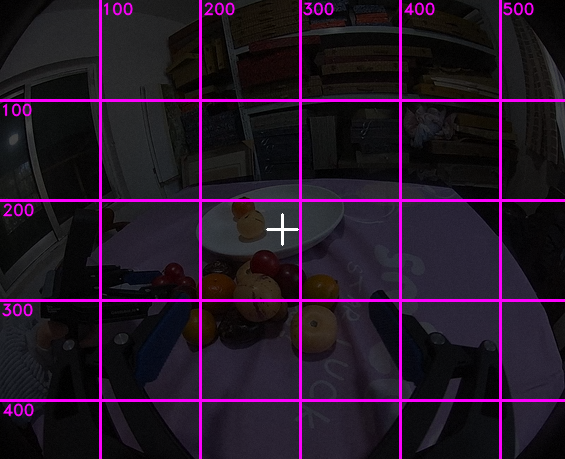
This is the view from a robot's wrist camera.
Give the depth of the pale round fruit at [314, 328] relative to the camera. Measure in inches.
6.6 inches.
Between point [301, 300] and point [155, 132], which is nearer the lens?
Point [301, 300], it seems.
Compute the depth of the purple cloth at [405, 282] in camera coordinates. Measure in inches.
About 8.5 inches from the camera.
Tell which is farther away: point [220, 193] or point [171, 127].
Point [171, 127], it's more distant.
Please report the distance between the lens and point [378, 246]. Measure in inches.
Looks like 10.9 inches.
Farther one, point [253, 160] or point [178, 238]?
Point [253, 160] is further away.
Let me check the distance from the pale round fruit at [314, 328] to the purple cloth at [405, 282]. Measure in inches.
Estimated: 5.1 inches.
